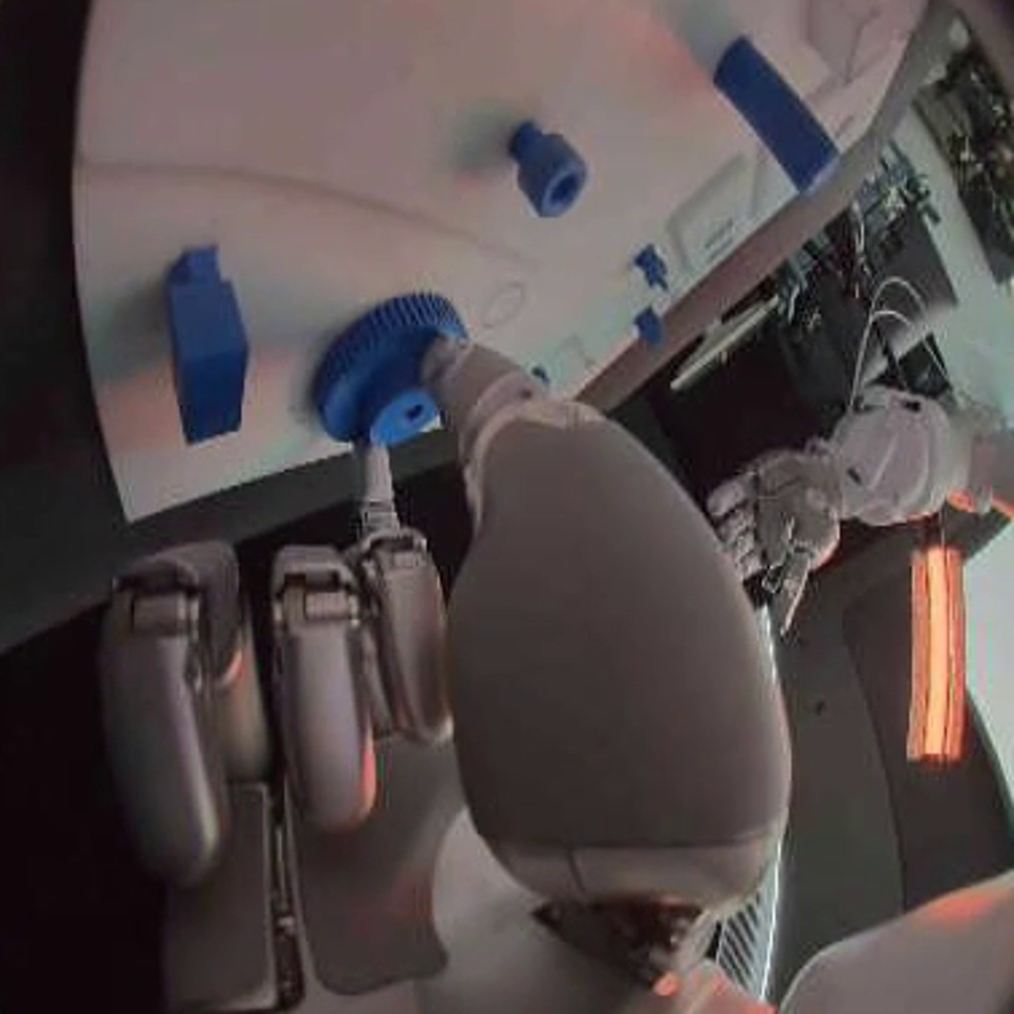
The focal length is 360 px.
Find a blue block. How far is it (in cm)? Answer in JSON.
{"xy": [207, 344], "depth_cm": 5.0}
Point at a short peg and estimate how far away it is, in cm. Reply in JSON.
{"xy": [543, 167], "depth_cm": 5.9}
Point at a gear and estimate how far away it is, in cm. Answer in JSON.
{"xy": [384, 368], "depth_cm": 12.0}
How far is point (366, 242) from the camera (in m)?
0.080
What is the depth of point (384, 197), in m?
0.072
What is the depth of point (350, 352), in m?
0.106
